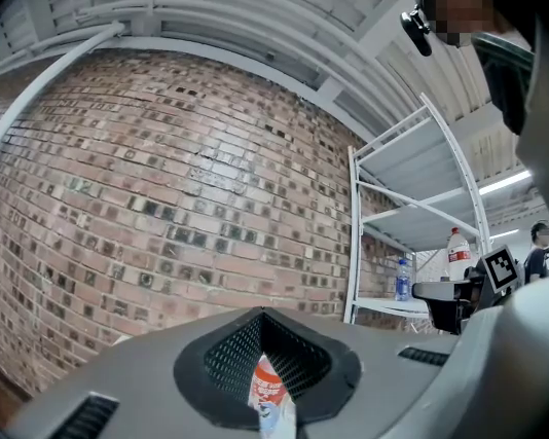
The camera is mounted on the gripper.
Who's closer to the camera, the surface at <256, 314> or the surface at <299, 355>?
Answer: the surface at <299, 355>
the depth at the surface at <296, 150>? No need to be exact. Write numbers in words.
Answer: eighty-four centimetres
Depth to the surface at <247, 105>, please. No need to be exact. Write numbers in words.
Answer: seventy-eight centimetres
27 centimetres — is the surface at <157, 308> closer than that to the camera? Return a boolean.
Answer: false
How far is the surface at <299, 355> away from the surface at <291, 151>? No need to be exact. Write numbers in words.
Answer: eighty-eight centimetres
Find the distance between the surface at <338, 207> and the camera. No need to be exact. Write numbers in words.
Answer: eighty-six centimetres
